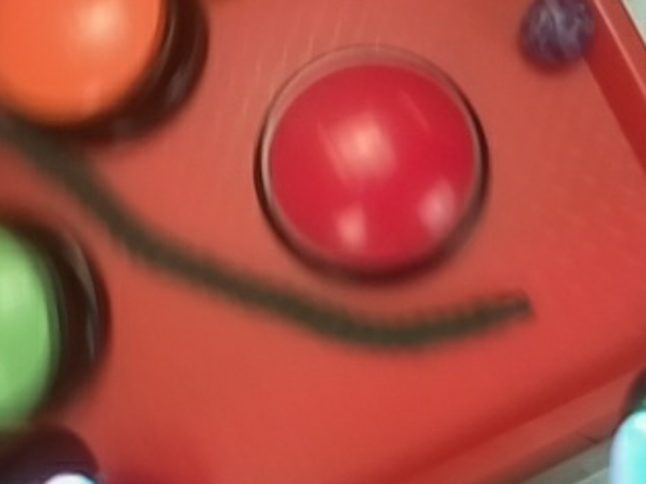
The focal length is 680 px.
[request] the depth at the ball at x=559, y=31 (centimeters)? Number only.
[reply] 23.3
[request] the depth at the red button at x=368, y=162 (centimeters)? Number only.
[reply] 23.4
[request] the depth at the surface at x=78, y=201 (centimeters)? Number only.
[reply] 27.8
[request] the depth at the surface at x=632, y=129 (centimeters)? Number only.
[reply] 24.9
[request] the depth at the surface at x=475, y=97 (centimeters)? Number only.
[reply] 26.1
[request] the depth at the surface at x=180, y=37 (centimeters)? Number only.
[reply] 26.2
